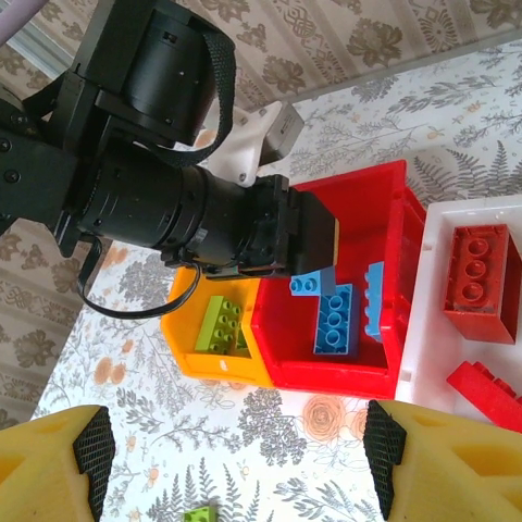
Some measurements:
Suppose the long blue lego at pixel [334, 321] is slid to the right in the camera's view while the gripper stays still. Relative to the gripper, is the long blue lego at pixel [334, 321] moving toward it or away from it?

away from it

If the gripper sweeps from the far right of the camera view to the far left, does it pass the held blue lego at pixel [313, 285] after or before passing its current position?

before

